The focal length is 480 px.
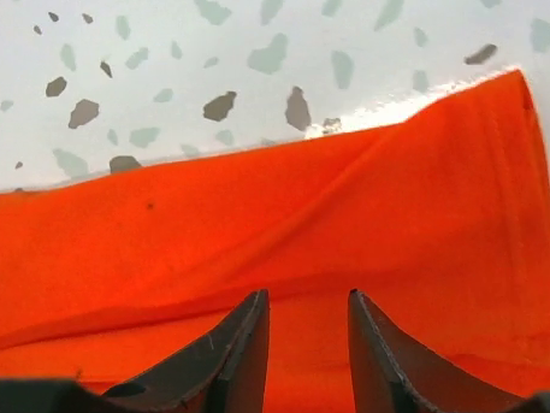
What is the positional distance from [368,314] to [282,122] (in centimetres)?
14.2

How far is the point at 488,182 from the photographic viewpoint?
0.209 m

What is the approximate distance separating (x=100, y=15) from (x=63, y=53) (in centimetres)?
2.9

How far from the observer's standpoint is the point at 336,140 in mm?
227

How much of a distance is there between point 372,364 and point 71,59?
24.0 cm

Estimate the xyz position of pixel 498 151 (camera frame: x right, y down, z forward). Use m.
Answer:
(0.100, -0.025, 0.207)

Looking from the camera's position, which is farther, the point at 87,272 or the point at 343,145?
the point at 87,272

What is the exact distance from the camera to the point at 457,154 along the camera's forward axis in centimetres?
21.1

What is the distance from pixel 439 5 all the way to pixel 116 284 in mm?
213

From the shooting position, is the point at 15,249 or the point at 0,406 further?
the point at 15,249

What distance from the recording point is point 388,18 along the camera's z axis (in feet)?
0.723

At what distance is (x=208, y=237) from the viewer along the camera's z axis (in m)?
0.245

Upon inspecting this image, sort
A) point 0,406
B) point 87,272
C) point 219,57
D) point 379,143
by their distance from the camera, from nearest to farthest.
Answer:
point 0,406 → point 379,143 → point 219,57 → point 87,272

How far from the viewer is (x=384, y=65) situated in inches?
8.76

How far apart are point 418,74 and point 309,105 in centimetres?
5.3

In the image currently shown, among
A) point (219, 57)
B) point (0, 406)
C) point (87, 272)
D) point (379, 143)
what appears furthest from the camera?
point (87, 272)

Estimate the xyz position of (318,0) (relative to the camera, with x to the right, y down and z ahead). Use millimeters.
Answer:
(21, -96, 228)

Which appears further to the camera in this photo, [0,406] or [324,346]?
[324,346]

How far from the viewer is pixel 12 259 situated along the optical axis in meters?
0.275

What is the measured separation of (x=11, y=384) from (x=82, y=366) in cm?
25.7

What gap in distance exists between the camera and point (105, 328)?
265 millimetres

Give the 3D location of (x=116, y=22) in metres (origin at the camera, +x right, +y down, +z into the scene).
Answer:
(-0.080, -0.093, 0.254)

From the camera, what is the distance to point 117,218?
0.256m
